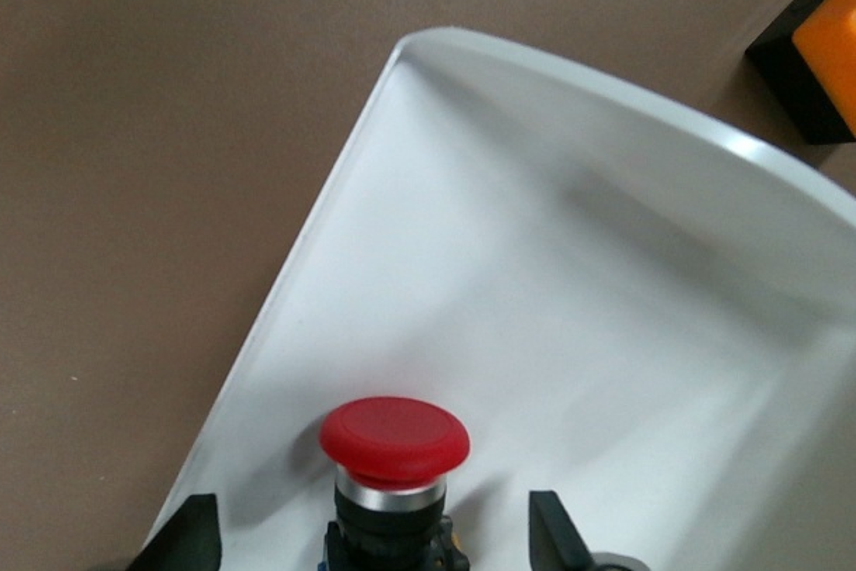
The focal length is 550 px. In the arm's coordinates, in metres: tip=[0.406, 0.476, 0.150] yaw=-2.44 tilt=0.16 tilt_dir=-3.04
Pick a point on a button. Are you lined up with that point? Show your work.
Button: at (394, 507)
Where the gripper would land: (373, 502)
Error right in the image ≈ 0.004 m
Error up in the image ≈ 0.012 m
Image right, in the arm's axes = (cos(yaw), sin(yaw)) = (cos(-2.44), sin(-2.44)) = (-0.764, -0.645)
Image up, in the arm's axes = (-sin(yaw), cos(yaw)) = (0.645, -0.764)
Move = error right × image right + error up × image up = 0.004 × (-0.764, -0.645) + 0.012 × (0.645, -0.764) = (0.005, -0.012) m
New position = tip + move = (0.406, 0.476) + (0.005, -0.012) = (0.411, 0.464) m
Length of the move = √(0.005² + (-0.012)²) = 0.013 m
Lined up (within 0.02 m)? 0.013 < 0.02, so yes
